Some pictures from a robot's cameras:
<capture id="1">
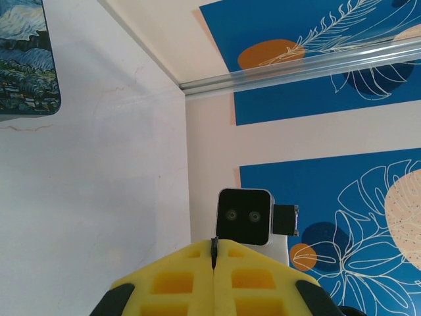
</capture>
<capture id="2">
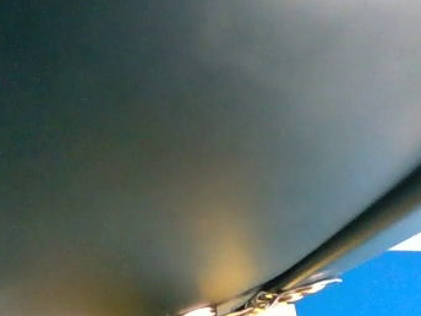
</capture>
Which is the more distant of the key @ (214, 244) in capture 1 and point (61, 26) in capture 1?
point (61, 26) in capture 1
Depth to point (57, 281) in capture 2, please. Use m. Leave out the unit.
0.060
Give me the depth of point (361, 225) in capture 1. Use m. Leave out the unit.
0.581
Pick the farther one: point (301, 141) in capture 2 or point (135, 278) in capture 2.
point (135, 278) in capture 2
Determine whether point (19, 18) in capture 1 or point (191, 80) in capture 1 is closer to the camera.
point (19, 18) in capture 1
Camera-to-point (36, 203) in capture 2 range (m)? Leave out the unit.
0.043
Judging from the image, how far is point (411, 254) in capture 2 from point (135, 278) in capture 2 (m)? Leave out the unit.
0.690
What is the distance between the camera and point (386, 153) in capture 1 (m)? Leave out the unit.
0.594
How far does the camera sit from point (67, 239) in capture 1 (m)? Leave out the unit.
0.285
